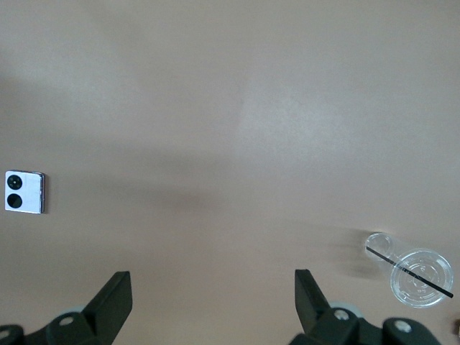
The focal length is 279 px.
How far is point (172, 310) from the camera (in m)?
0.614
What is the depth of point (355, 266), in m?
0.588
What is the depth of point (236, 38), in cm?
54.1
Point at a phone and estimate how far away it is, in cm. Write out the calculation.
Location: (25, 191)
Edges: (25, 172), (25, 212)
Apparent span = 212 − 172 = 40 px
Actual span ≈ 8.6 cm
Distance from the camera = focal length × actual span / apparent span = 279 × 8.6 / 40 = 60.0 cm
